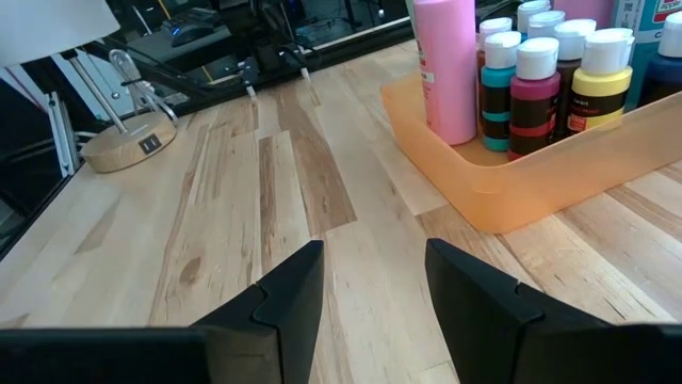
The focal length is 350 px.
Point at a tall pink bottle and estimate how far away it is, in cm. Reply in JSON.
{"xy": [445, 16], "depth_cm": 27.5}
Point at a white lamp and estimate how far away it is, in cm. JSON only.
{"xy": [48, 27], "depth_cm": 41.9}
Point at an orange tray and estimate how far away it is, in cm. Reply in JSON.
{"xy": [503, 193], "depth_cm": 21.9}
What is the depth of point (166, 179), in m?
0.457
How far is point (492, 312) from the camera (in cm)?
6.7
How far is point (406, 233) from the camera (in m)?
0.272
